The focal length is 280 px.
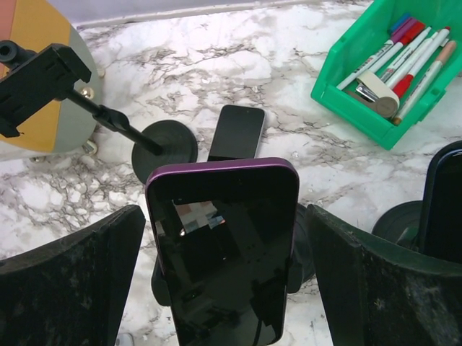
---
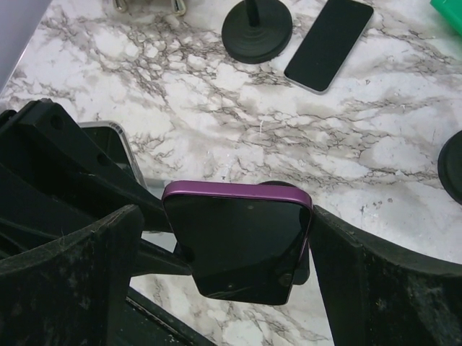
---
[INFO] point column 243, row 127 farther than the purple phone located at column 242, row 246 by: 26.4 cm
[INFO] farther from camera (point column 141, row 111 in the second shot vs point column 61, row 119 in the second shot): Point column 141, row 111 in the second shot
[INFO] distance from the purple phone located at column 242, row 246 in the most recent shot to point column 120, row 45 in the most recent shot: 49.7 cm
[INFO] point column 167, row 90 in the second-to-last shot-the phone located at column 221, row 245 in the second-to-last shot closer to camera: The phone located at column 221, row 245 in the second-to-last shot
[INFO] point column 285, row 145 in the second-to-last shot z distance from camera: 39.5 cm
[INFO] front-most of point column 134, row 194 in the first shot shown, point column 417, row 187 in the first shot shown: Point column 417, row 187 in the first shot shown
